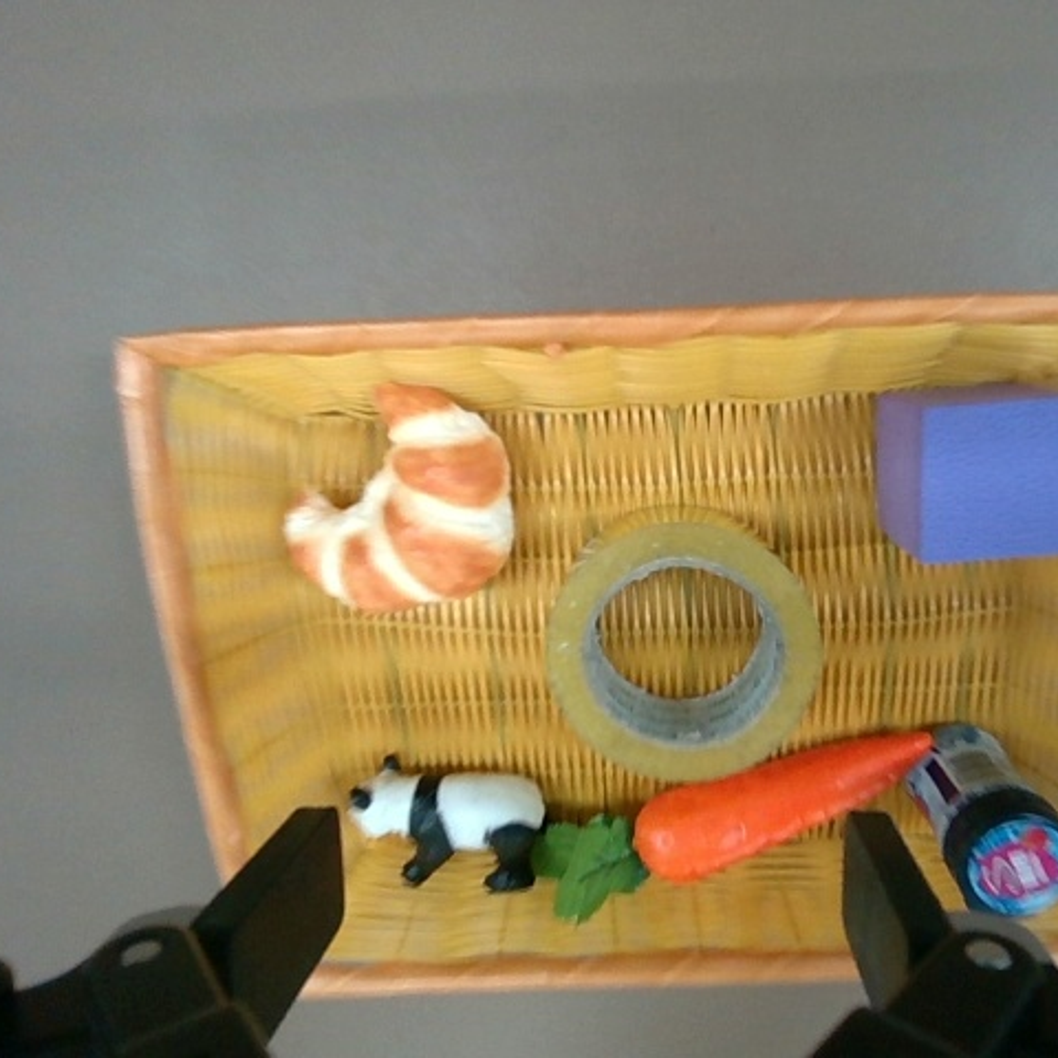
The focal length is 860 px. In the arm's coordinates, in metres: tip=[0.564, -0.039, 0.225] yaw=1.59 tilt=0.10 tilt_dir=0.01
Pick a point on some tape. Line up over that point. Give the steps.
Tape: pixel (706, 737)
Spot straight below the gripper: (624, 579)
Gap right in the picture ≈ 0.035 m
Gap up in the picture ≈ -0.060 m
Picture right, in the arm's axes = (cos(yaw), sin(yaw)) = (cos(1.59), sin(1.59)) = (-0.019, 1.000)
Picture up, in the arm's axes = (-sin(yaw), cos(yaw)) = (-1.000, -0.019)
Move = gap right · picture right + gap up · picture up = 0.035 · (-0.019, 1.000) + (-0.060) · (-1.000, -0.019) = (0.059, 0.036) m
New position = tip + move = (0.564, -0.039) + (0.059, 0.036) = (0.623, -0.003) m
Length of the move = √(0.059² + 0.036²) = 0.069 m
Already lined up (within 0.02 m)? 0.069 ≥ 0.02, so no
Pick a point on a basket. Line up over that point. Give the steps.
Basket: pixel (735, 413)
Spot straight below the gripper: (624, 579)
Gap right in the picture ≈ 0.051 m
Gap up in the picture ≈ 0.075 m
Picture right, in the arm's axes = (cos(yaw), sin(yaw)) = (cos(1.59), sin(1.59)) = (-0.019, 1.000)
Picture up, in the arm's axes = (-sin(yaw), cos(yaw)) = (-1.000, -0.019)
Move = gap right · picture right + gap up · picture up = 0.051 · (-0.019, 1.000) + 0.075 · (-1.000, -0.019) = (-0.076, 0.050) m
New position = tip + move = (0.564, -0.039) + (-0.076, 0.050) = (0.488, 0.011) m
Length of the move = √((-0.076)² + 0.050²) = 0.091 m
Already lined up (within 0.02 m)? 0.091 ≥ 0.02, so no
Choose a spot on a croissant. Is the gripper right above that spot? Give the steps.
Croissant: pixel (426, 538)
Spot straight below the gripper: (624, 579)
Gap right in the picture ≈ -0.075 m
Gap up in the picture ≈ 0.030 m
Picture right, in the arm's axes = (cos(yaw), sin(yaw)) = (cos(1.59), sin(1.59)) = (-0.019, 1.000)
Picture up, in the arm's axes = (-sin(yaw), cos(yaw)) = (-1.000, -0.019)
Move = gap right · picture right + gap up · picture up = -0.075 · (-0.019, 1.000) + 0.030 · (-1.000, -0.019) = (-0.029, -0.076) m
New position = tip + move = (0.564, -0.039) + (-0.029, -0.076) = (0.535, -0.115) m
Length of the move = √((-0.029)² + (-0.076)²) = 0.081 m
Lined up (within 0.02 m)? 0.081 ≥ 0.02, so no
